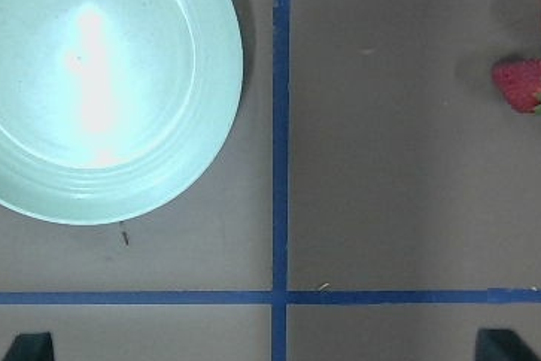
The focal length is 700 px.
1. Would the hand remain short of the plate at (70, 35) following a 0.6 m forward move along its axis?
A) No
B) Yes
A) No
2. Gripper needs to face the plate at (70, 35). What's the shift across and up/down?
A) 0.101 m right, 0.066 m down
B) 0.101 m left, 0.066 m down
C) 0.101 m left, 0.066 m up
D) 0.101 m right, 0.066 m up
C) 0.101 m left, 0.066 m up
